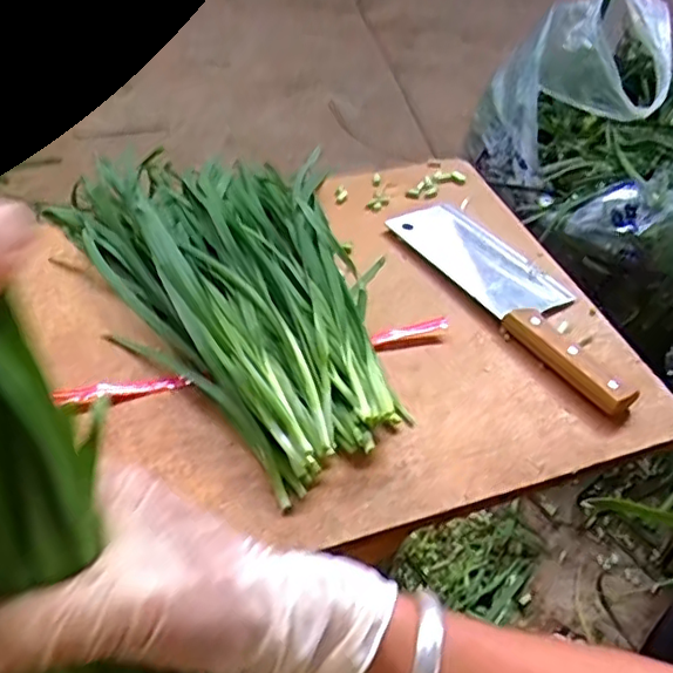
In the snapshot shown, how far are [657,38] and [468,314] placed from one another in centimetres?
85.4

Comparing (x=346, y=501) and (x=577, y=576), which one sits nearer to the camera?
(x=346, y=501)

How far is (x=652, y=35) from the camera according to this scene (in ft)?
3.808

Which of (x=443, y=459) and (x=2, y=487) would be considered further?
(x=443, y=459)

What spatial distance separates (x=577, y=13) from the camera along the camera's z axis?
1065 millimetres

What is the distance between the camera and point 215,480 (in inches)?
18.39

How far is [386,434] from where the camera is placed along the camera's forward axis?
1.634 ft

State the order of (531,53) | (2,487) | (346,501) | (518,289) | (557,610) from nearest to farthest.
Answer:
(2,487) < (346,501) < (518,289) < (557,610) < (531,53)

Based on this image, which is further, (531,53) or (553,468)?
(531,53)

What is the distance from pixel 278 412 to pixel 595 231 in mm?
586

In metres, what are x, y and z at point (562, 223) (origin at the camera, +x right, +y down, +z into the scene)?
(0.293, -0.147, 0.889)

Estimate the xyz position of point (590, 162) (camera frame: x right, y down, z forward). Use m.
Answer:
(0.363, -0.249, 0.978)

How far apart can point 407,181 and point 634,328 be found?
41.8 centimetres

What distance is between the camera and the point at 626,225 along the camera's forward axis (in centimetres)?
86.6

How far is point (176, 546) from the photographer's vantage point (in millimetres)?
243

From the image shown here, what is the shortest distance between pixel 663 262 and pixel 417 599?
0.740 m

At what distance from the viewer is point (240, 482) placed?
0.462 m

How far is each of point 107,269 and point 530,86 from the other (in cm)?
70.7

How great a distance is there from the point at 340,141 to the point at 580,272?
895 millimetres

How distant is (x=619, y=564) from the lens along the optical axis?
86.7 cm

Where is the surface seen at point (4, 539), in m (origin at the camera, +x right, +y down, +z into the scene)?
(-0.101, 0.062, 0.209)

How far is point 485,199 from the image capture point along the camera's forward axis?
2.402 feet

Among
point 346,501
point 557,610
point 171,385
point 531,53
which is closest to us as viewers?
point 346,501
